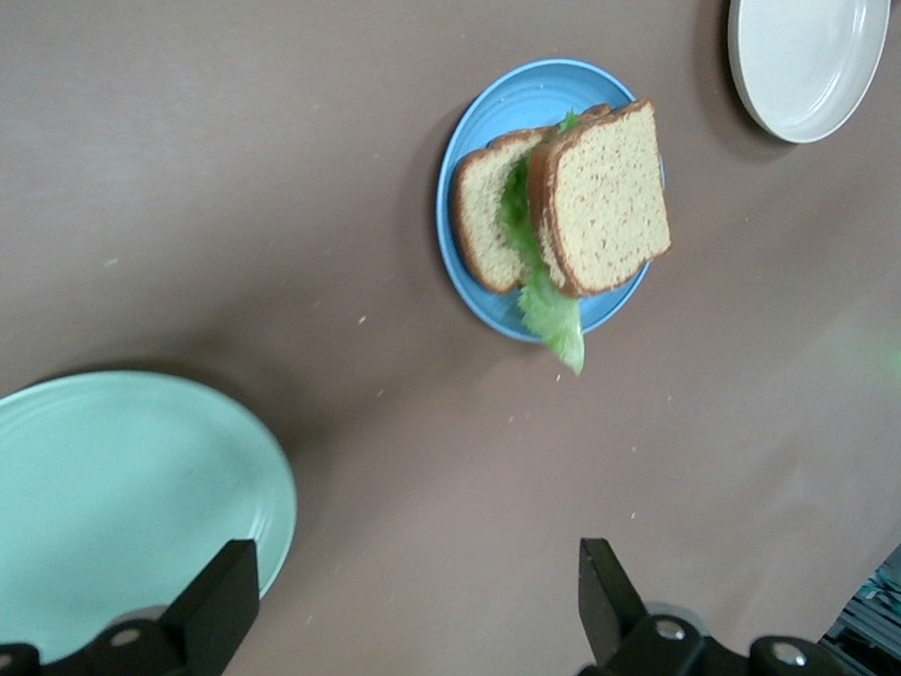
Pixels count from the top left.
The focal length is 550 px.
<question>Where along the depth axis is the lettuce leaf, counting from the camera?
(A) 0.373 m
(B) 0.230 m
(C) 0.087 m
(D) 0.142 m</question>
<answer>A</answer>
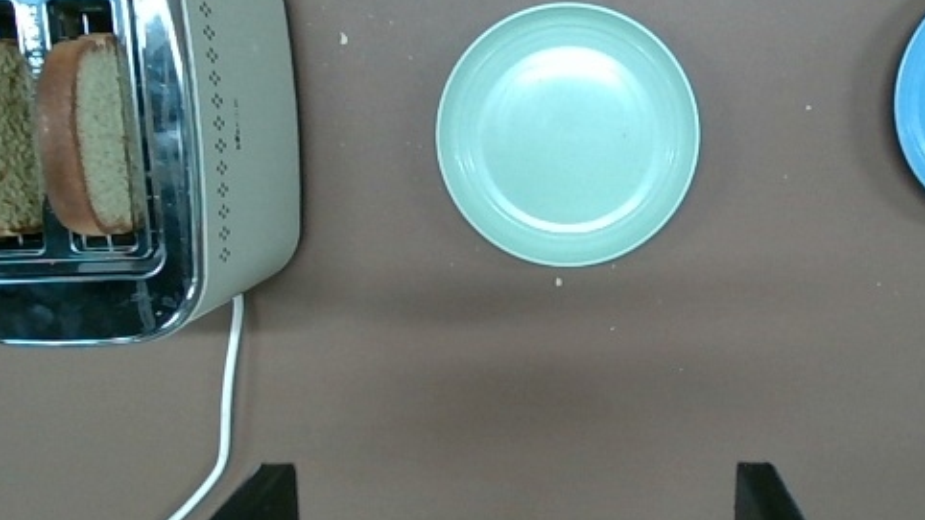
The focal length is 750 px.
<question>Where along the depth axis is the mint-green plate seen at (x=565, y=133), counting from the camera?
(A) 0.577 m
(B) 1.136 m</question>
<answer>A</answer>
